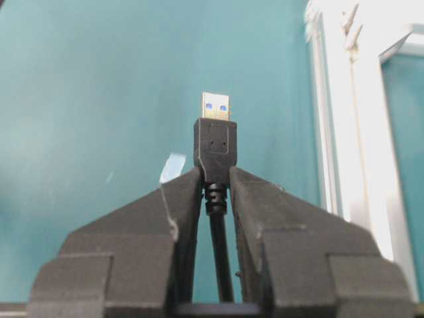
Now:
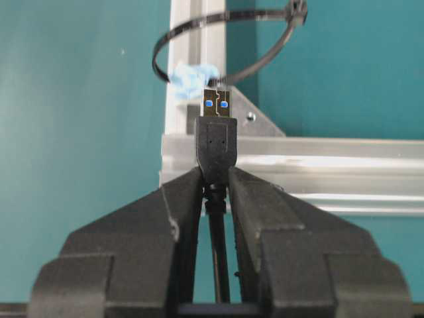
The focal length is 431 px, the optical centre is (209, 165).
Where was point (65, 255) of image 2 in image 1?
on the gripper
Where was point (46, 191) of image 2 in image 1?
out of view
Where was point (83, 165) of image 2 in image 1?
out of view
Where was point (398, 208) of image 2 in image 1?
out of view
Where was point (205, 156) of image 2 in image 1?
moved
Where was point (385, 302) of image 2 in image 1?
on the gripper
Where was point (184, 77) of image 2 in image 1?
out of view
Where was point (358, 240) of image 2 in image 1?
on the gripper
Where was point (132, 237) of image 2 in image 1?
on the gripper
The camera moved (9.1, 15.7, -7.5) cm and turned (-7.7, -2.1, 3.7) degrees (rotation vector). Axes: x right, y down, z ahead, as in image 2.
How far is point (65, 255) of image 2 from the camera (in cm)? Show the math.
Match in image 1: it moves with the camera, so can't triangulate
Estimated depth ~ 7.4 cm
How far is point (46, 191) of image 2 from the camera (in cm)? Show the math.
Match in image 1: out of view, so can't triangulate
Estimated depth ~ 21.9 cm
